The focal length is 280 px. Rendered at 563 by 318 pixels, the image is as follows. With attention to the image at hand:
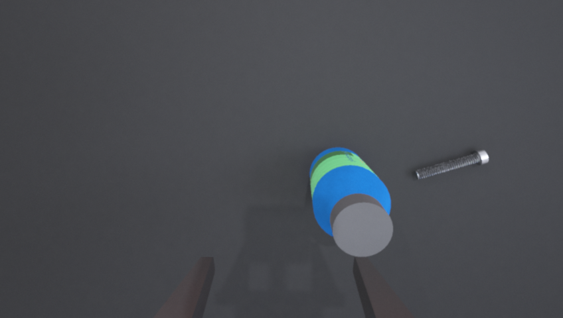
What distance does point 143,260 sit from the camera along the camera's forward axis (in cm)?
27.2

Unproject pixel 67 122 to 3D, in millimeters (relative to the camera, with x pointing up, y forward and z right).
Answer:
(32, 245, -188)

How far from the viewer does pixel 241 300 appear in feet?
0.90

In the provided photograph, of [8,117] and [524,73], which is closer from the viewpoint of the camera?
[524,73]

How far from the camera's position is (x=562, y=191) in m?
0.23

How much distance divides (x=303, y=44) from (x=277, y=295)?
22.8cm

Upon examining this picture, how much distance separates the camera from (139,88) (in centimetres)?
23.4

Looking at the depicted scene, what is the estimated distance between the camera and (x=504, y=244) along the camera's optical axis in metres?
0.24

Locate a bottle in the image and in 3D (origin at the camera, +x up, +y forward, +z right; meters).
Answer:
(350, 202), at (-0.022, 0.141, 0.035)

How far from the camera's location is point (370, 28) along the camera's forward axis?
21.2 cm

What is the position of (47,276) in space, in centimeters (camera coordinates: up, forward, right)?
(-12.0, 28.4, -23.7)

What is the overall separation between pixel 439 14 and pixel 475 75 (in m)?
0.06

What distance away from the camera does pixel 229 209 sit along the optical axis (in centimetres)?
25.4

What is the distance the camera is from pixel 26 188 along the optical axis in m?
0.26

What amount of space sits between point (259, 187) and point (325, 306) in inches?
5.31

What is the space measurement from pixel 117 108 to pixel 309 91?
0.537ft

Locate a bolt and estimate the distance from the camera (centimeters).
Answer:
(454, 163), 22.2 centimeters

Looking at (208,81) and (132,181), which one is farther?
(132,181)

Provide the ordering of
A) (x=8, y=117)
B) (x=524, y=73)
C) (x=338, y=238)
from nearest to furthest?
(x=338, y=238)
(x=524, y=73)
(x=8, y=117)
